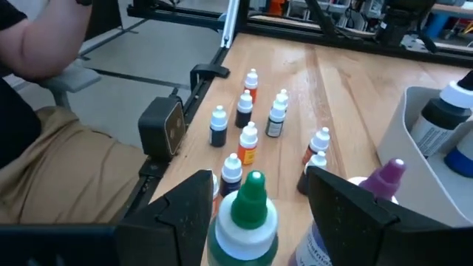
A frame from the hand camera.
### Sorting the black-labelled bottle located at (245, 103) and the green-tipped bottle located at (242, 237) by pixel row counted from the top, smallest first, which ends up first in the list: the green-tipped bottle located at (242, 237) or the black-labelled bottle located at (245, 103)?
the black-labelled bottle

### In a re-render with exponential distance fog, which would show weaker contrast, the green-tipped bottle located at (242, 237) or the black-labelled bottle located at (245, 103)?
the black-labelled bottle

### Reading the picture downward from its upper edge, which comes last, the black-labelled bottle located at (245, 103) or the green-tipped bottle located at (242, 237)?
the green-tipped bottle

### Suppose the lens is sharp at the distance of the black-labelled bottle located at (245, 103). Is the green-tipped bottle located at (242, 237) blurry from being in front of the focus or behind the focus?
in front of the focus

